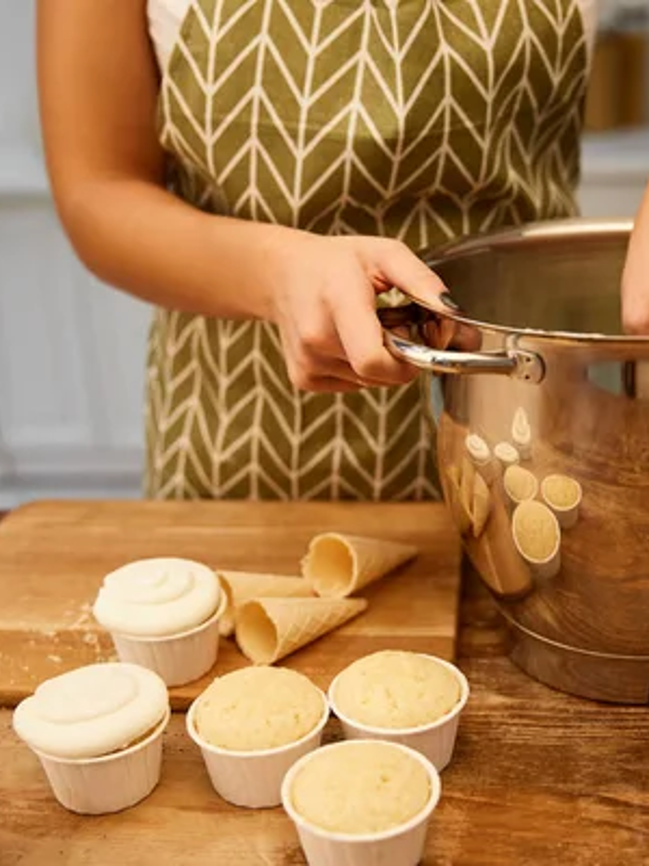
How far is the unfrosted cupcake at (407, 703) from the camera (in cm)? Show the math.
Endpoints: (333, 678), (459, 723)
Actual size ≈ 9.4 cm
Size in pixels = sqrt((459 - 333)^2 + (723 - 678)^2) = 134 px
Focal length ≈ 1140 px
Depth = focal length * actual size / size in pixels = 1140 * 9.4 / 134 = 80.0 cm
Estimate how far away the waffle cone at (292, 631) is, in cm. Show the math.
Endpoints: (236, 611), (364, 610)
Actual size ≈ 10.3 cm
Size in pixels = sqrt((364 - 236)^2 + (611 - 610)^2) = 128 px
Depth = focal length * actual size / size in pixels = 1140 * 10.3 / 128 = 91.7 cm
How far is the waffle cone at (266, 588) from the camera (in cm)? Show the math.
Endpoints: (224, 594), (315, 594)
Actual size ≈ 7.6 cm
Size in pixels = 315 - 224 = 91 px
Depth = focal length * actual size / size in pixels = 1140 * 7.6 / 91 = 95.2 cm
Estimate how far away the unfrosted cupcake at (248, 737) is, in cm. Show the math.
Endpoints: (185, 718), (328, 718)
Actual size ≈ 9.8 cm
Size in pixels = 328 - 185 = 143 px
Depth = focal length * actual size / size in pixels = 1140 * 9.8 / 143 = 78.1 cm
